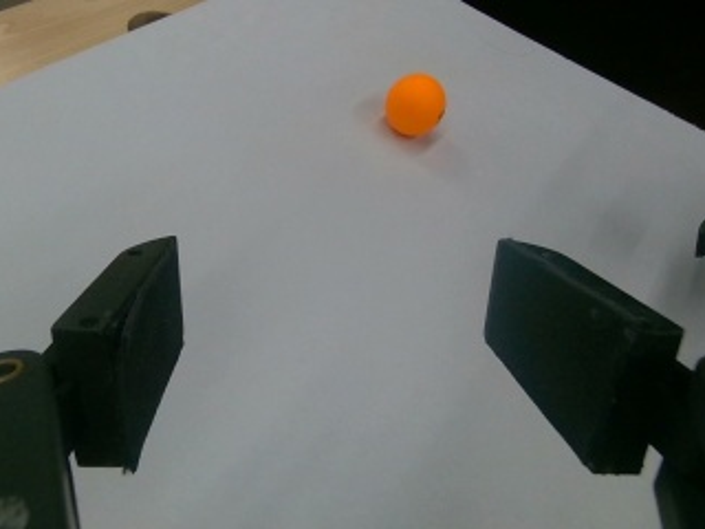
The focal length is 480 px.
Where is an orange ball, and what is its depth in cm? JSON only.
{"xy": [415, 104], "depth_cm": 31.2}
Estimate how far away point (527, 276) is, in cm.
9.2
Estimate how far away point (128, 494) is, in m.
0.19
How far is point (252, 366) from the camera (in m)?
0.22
